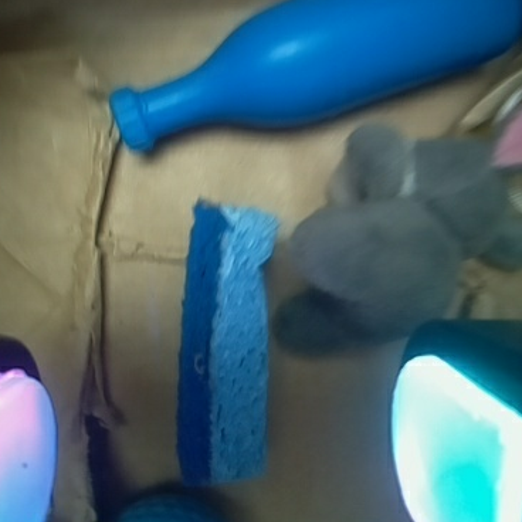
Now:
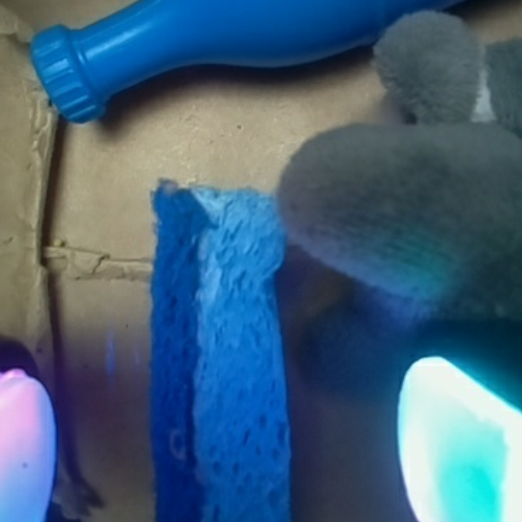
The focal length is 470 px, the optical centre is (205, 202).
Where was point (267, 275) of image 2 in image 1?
[261, 262]
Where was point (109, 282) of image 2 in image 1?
[142, 263]
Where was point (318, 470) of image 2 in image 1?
[279, 402]
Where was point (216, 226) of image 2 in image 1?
[233, 229]
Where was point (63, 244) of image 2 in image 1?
[110, 234]
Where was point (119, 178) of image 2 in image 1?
[154, 190]
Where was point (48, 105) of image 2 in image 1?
[110, 137]
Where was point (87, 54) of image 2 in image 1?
[148, 109]
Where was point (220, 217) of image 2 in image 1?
[236, 224]
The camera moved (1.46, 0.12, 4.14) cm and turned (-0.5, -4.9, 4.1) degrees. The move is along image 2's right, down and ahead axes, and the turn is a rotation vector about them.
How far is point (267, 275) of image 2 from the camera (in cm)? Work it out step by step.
Same point in image 1: (261, 262)
Lens distortion: small
Without the rotation = (261, 262) rotated by (0.5, 4.9, -4.1) degrees = (306, 253)
Disparity in x = 306 − 267 = 39 px
Pixels from centre = 306 − 205 = 101 px
Depth = (focal length × move right − pixels from centre × move ahead) / disparity = (470 × 1.46 − 101 × 4.14) / 39 = (686.2 − 418.14) / 39 = 268.06 / 39 = 6.9 cm
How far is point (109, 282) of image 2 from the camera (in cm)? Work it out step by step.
Same point in image 1: (142, 263)
Lens distortion: small
Without the rotation = (142, 263) rotated by (0.5, 4.9, -4.1) degrees = (187, 261)
Disparity in x = 187 − 109 = 78 px
Pixels from centre = 187 − 205 = -18 px
Depth = (focal length × move right − pixels from centre × move ahead) / disparity = (470 × 1.46 − (-18) × 4.14) / 78 = (686.2 − (-74.52)) / 78 = 760.72 / 78 = 9.8 cm
